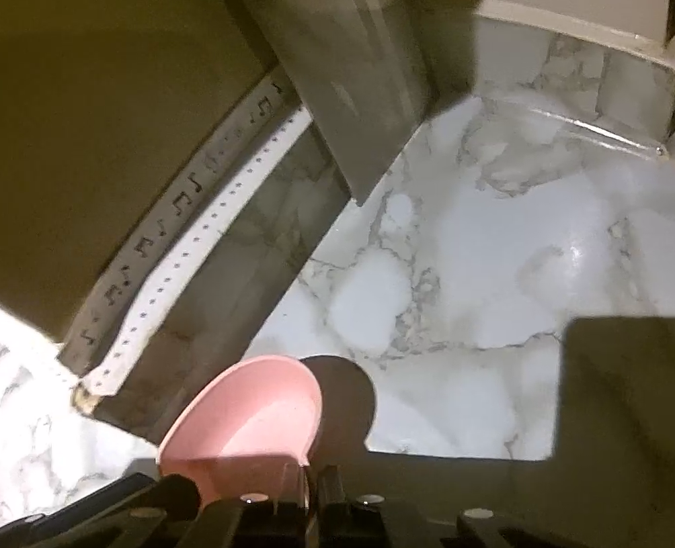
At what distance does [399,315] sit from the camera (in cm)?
21.2

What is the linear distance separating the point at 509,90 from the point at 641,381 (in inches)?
6.57

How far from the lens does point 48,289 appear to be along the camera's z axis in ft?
0.501

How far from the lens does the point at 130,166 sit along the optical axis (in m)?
0.165

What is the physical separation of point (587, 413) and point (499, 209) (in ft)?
0.333

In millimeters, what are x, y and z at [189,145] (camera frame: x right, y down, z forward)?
(-56, -51, 184)

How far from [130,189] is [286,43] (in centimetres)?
8.0

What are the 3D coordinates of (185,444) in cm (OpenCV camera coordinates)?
(-5.6, 6.1, 16.9)

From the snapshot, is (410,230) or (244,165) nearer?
(244,165)

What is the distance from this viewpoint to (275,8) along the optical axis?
0.545 ft

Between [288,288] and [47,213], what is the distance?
12.0cm

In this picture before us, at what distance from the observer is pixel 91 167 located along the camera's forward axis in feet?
0.501

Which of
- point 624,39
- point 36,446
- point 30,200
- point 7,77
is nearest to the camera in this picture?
point 7,77

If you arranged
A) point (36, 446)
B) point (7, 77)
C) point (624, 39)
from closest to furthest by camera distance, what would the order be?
point (7, 77), point (624, 39), point (36, 446)

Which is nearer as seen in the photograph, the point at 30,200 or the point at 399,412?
the point at 30,200

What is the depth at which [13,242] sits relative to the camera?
13.6cm

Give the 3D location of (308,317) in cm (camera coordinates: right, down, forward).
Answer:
(-1.3, 1.9, 22.5)

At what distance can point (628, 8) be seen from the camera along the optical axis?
0.175 metres

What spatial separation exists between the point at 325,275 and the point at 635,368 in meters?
0.143

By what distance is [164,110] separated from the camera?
169mm

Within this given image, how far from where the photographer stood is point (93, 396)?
169 millimetres

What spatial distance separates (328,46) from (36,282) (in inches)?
5.74
